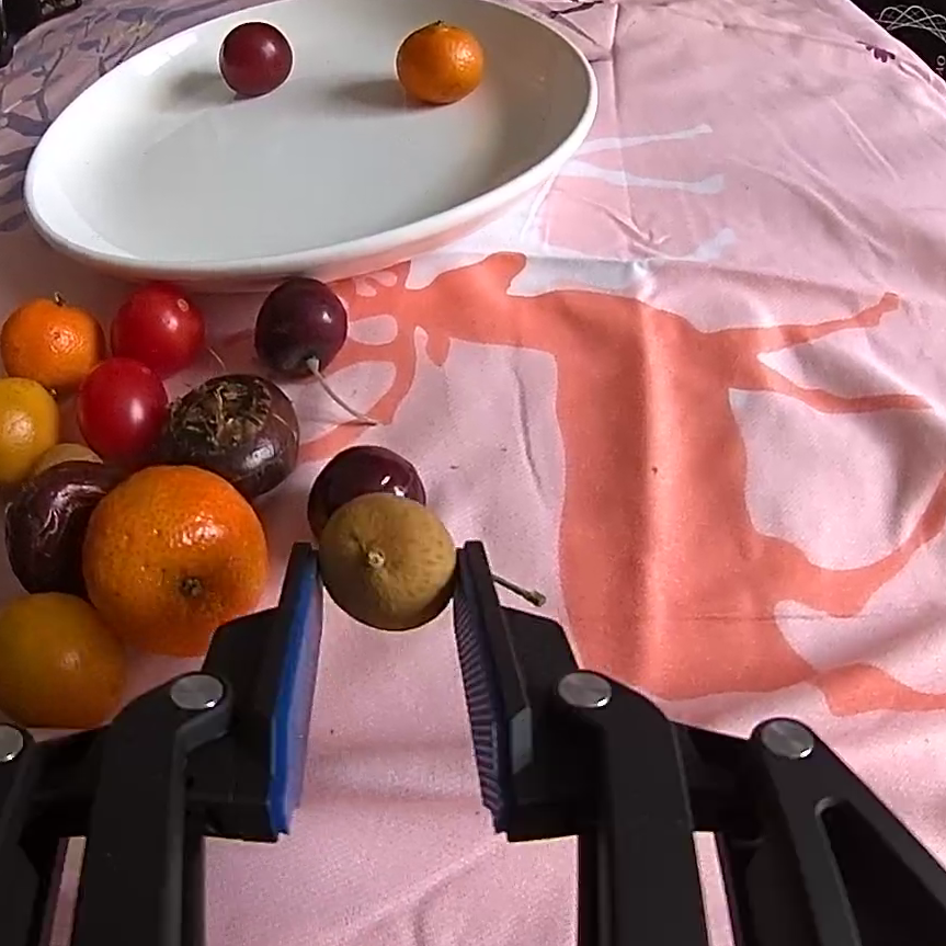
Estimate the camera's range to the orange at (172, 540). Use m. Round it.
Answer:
0.14 m
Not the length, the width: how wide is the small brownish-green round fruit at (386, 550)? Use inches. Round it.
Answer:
1 in
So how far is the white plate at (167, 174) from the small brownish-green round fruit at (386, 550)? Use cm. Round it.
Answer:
24 cm
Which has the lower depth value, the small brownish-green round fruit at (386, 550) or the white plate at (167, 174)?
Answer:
The small brownish-green round fruit
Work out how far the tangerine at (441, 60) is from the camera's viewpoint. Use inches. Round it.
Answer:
11 in
